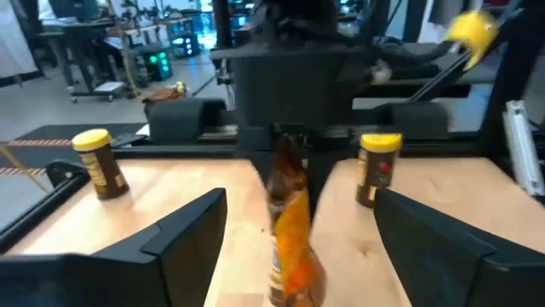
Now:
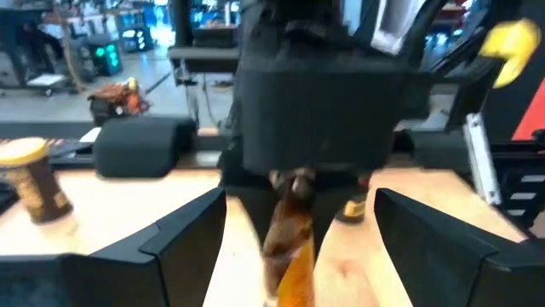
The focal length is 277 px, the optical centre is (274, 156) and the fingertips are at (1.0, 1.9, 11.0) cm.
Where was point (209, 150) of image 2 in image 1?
[230, 124]
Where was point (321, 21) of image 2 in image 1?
[307, 16]
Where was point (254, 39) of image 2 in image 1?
[256, 33]
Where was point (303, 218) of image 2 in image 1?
[295, 173]
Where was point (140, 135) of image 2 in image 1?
[175, 110]
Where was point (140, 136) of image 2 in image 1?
[175, 110]
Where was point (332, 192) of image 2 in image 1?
[324, 156]
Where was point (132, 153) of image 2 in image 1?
[167, 123]
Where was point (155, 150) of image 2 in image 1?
[183, 122]
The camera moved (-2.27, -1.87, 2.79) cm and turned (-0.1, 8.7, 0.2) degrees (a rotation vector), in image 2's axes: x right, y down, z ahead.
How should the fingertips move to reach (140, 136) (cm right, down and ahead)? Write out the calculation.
In image 1: (175, 110)
Lens distortion: small
Corrected for the turn = (175, 110) rotated by (0.1, -8.7, -0.2) degrees = (124, 107)
Disparity in y = 107 - 136 = -29 px
Pixels from centre = 107 - 156 = -49 px
Depth = (focal length × move down - pixels from centre × move ahead) / disparity = (277 × (-1.87) - (-49) × 2.79) / (-29) = (-517.99 - (-136.71)) / (-29) = -381.28 / (-29) = 13.1 cm
Right of the camera = (x - centre x) × depth / focal length = (140 - 274) × 13.1 / 277 = -6.3 cm
Down from the camera = (y - centre y) × depth / focal length = (136 - 156) × 13.1 / 277 = -0.9 cm
From the fingertips = (right, down, depth) - fingertips = (-6.3, -0.9, 13.1) - (1.0, 1.9, 11.0) = (-7.3, -2.8, 2.1) cm
Would the fingertips close on that exact spot? no
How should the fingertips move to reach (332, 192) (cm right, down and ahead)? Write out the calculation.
In image 1: (324, 156)
Lens distortion: small
Corrected for the turn = (324, 156) rotated by (0.1, -8.7, -0.2) degrees = (281, 155)
Disparity in x = 281 - 332 = -51 px
Pixels from centre = 281 - 274 = 7 px
Depth = (focal length × move right - pixels from centre × move ahead) / disparity = (277 × (-2.27) - 7 × 2.79) / (-51) = (-628.79 - 19.53) / (-51) = -648.32 / (-51) = 12.7 cm
Right of the camera = (x - centre x) × depth / focal length = (332 - 274) × 12.7 / 277 = 2.7 cm
Down from the camera = (y - centre y) × depth / focal length = (192 - 156) × 12.7 / 277 = 1.7 cm
From the fingertips = (right, down, depth) - fingertips = (2.7, 1.7, 12.7) - (1.0, 1.9, 11.0) = (1.7, -0.2, 1.7) cm
Would the fingertips close on that exact spot? no
